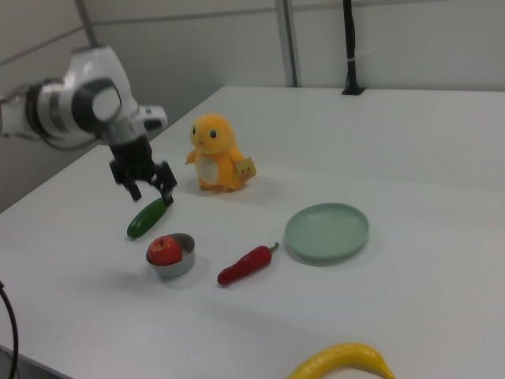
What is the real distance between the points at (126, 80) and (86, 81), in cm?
10.0
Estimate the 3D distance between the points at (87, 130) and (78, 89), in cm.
6.7
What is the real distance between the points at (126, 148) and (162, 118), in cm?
9.0
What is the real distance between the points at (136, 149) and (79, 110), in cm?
17.2
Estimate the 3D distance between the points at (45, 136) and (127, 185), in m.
0.23
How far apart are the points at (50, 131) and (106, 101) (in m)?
0.11
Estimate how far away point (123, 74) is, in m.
0.87
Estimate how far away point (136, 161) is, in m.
0.94
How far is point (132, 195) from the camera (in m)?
1.04
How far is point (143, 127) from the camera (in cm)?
91.0
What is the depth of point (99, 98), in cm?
79.2
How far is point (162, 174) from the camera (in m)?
0.95
